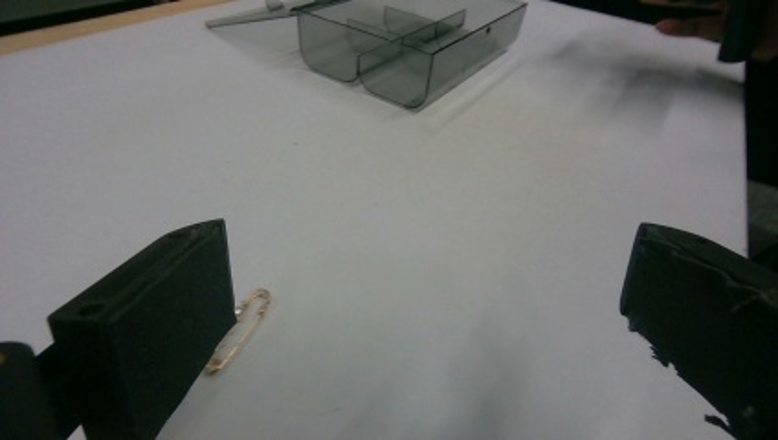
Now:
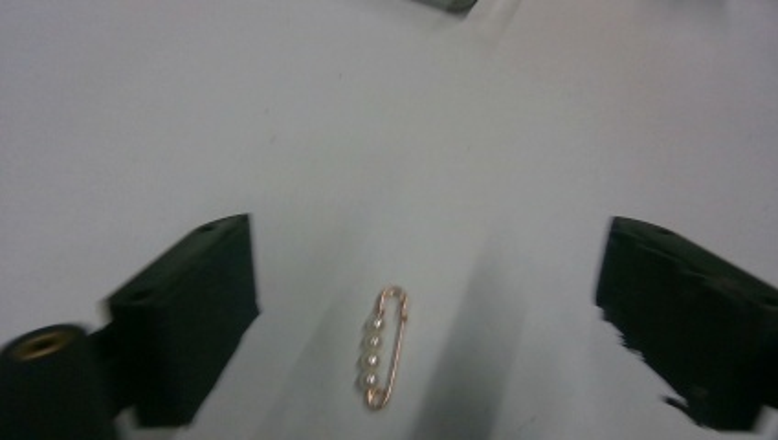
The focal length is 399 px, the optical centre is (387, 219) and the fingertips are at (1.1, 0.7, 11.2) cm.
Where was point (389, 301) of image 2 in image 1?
[253, 302]
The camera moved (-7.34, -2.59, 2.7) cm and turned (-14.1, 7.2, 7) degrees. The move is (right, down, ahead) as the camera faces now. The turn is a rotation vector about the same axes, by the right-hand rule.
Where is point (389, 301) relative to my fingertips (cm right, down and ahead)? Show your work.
Same point in image 1: (253, 302)
Lens distortion: small
Without the rotation = (253, 302) rotated by (14.1, -7.2, -7) degrees = (204, 224)
Parallax in x = 204 − 389 = -185 px
Pixels from centre = 204 − 387 = -183 px
Depth = (focal length × move right − pixels from centre × move ahead) / parallax = (399 × (-7.34) − (-183) × 2.7) / (-185) = (-2928.66 − (-494.1)) / (-185) = -2434.56 / (-185) = 13.2 cm
Right of the camera = (x − centre x) × depth / focal length = (389 − 387) × 13.2 / 399 = 0.1 cm
Down from the camera = (y − centre y) × depth / focal length = (301 − 219) × 13.2 / 399 = 2.7 cm
From the fingertips = (right, down, depth) − fingertips = (0.1, 2.7, 13.2) − (1.1, 0.7, 11.2) = (-1.0, 2.0, 2.0) cm
Is that point where the fingertips would close? no
